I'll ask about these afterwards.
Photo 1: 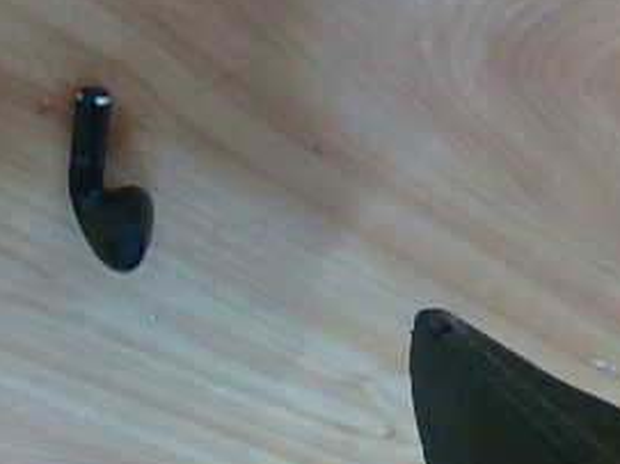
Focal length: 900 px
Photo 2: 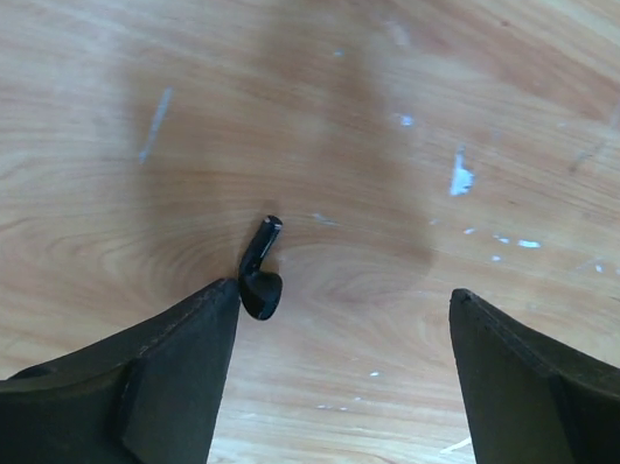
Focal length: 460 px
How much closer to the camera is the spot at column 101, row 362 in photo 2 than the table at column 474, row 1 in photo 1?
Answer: 78 mm
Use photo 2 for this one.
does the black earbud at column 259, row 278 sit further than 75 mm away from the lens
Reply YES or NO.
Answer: YES
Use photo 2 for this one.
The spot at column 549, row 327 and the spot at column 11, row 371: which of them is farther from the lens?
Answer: The spot at column 549, row 327
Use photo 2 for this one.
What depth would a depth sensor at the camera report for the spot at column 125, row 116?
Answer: About 124 mm
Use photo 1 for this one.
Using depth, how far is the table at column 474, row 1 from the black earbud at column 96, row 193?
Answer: About 75 mm
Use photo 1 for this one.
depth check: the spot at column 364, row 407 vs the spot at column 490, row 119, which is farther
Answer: The spot at column 364, row 407
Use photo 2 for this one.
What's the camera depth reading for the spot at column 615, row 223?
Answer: About 165 mm
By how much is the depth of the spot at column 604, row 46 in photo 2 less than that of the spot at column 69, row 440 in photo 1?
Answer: 55 mm
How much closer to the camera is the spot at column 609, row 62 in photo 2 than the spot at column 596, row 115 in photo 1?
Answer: 43 mm
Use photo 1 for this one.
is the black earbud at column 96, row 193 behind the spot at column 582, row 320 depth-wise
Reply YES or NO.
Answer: NO
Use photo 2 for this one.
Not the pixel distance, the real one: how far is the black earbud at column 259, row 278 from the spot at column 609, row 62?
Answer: About 130 mm
